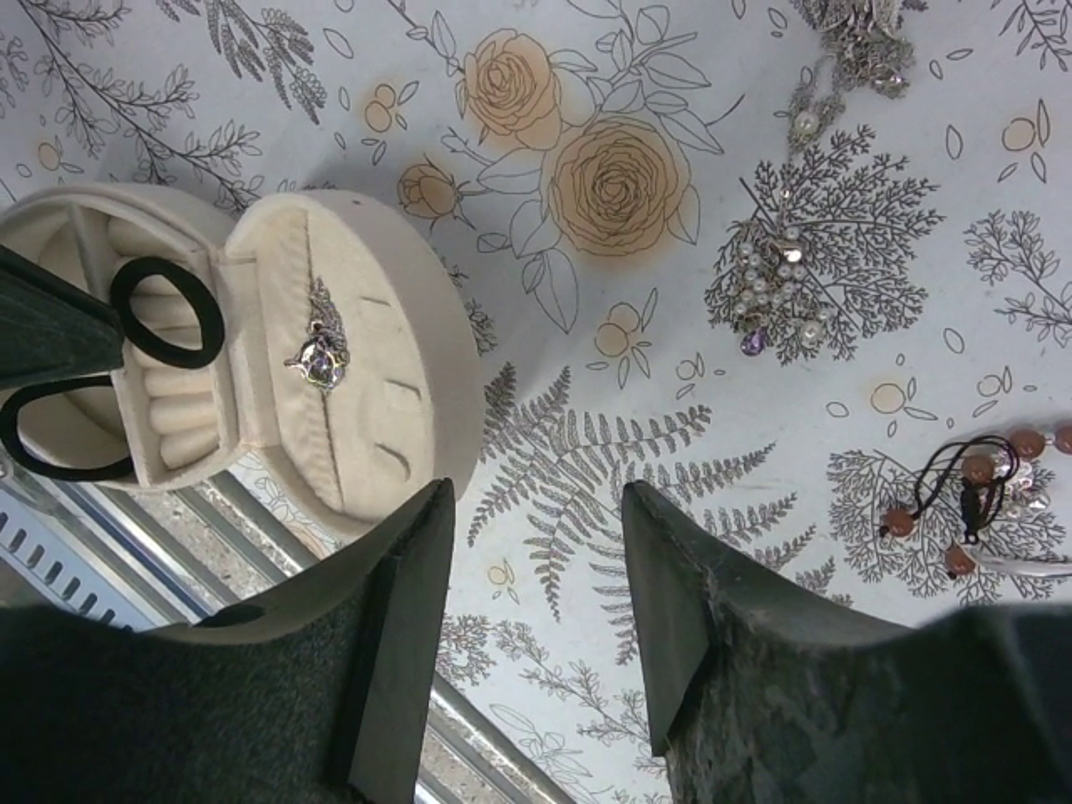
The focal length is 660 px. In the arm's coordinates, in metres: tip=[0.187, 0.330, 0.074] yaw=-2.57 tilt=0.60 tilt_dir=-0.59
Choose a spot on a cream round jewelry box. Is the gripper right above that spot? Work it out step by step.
Cream round jewelry box: pixel (347, 451)
Going straight down, the gripper lands at: (595, 401)
Error right in the picture ≈ -0.069 m
Error up in the picture ≈ -0.009 m
Picture right, in the arm's axes = (cos(yaw), sin(yaw)) = (cos(-2.57), sin(-2.57)) = (-0.841, -0.541)
Picture up, in the arm's axes = (-sin(yaw), cos(yaw)) = (0.541, -0.841)
Move = error right × picture right + error up × picture up = -0.069 × (-0.841, -0.541) + (-0.009) × (0.541, -0.841) = (0.053, 0.045) m
New position = tip + move = (0.187, 0.330) + (0.053, 0.045) = (0.240, 0.375) m
Distance to move = √(0.053² + 0.045²) = 0.070 m
Lined up (within 0.02 m)? 0.070 ≥ 0.02, so no
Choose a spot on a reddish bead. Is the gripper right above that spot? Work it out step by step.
Reddish bead: pixel (1029, 443)
Going straight down, the gripper lands at: (595, 401)
Error right in the picture ≈ 0.122 m
Error up in the picture ≈ 0.000 m
Picture right, in the arm's axes = (cos(yaw), sin(yaw)) = (cos(-2.57), sin(-2.57)) = (-0.841, -0.541)
Picture up, in the arm's axes = (-sin(yaw), cos(yaw)) = (0.541, -0.841)
Move = error right × picture right + error up × picture up = 0.122 × (-0.841, -0.541) + 0.000 × (0.541, -0.841) = (-0.103, -0.066) m
New position = tip + move = (0.187, 0.330) + (-0.103, -0.066) = (0.084, 0.264) m
Distance to move = √((-0.103)² + (-0.066)²) = 0.122 m
Lined up (within 0.02 m)? 0.122 ≥ 0.02, so no
